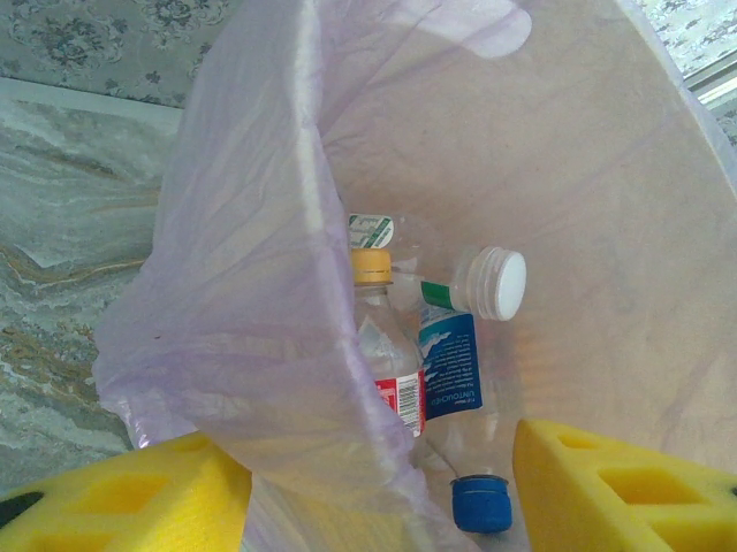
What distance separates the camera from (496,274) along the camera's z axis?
0.775 ft

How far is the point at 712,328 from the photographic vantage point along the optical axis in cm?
22.5

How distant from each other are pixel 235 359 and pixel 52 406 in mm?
280

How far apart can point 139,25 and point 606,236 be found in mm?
343

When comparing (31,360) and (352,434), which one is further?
(31,360)

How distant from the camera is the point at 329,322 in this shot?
6.2cm

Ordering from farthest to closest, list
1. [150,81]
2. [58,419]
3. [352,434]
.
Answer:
1. [150,81]
2. [58,419]
3. [352,434]

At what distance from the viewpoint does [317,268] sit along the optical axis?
0.06 m

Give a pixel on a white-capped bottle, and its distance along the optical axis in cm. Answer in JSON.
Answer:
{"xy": [489, 282], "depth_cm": 23.7}

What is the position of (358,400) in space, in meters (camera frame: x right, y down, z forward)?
(-0.002, 0.017, 0.060)

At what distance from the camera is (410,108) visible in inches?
9.97

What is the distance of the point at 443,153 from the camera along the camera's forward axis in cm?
28.2

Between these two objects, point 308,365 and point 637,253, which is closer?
point 308,365

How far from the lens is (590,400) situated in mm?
269

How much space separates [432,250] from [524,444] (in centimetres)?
24.1

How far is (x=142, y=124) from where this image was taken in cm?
36.4

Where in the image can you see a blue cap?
(480, 504)

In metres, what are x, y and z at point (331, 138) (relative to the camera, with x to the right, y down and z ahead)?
(-0.026, -0.082, 0.269)

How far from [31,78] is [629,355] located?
1.489 ft
